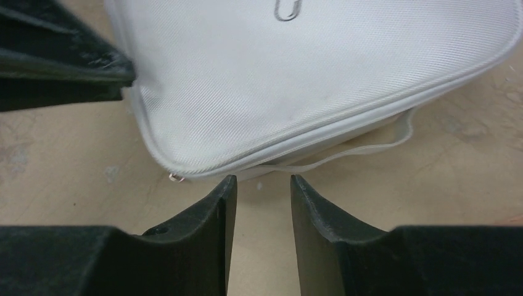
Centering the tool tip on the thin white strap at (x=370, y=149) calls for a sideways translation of ten centimetres to the right.
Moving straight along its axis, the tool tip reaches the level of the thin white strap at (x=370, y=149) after seven centimetres.
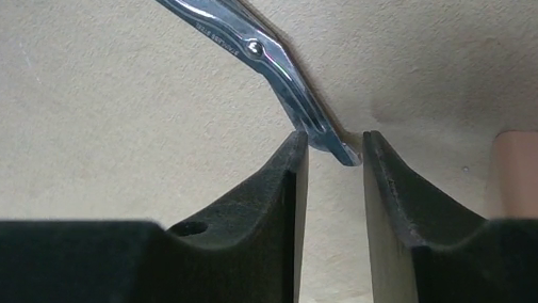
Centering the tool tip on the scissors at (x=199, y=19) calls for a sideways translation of four centimetres to the left.
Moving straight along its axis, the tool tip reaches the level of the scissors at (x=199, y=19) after three centimetres.
